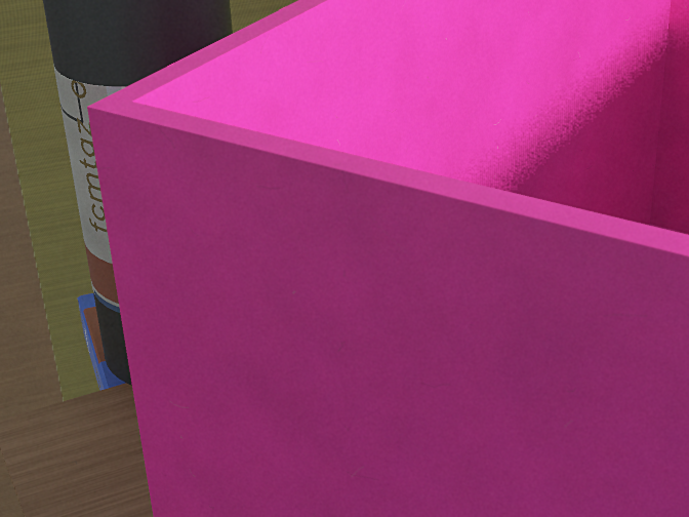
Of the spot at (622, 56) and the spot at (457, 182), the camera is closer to the spot at (457, 182).
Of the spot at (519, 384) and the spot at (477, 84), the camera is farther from the spot at (477, 84).
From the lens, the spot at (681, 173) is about 645 mm away.
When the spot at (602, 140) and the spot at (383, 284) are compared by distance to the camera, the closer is the spot at (383, 284).
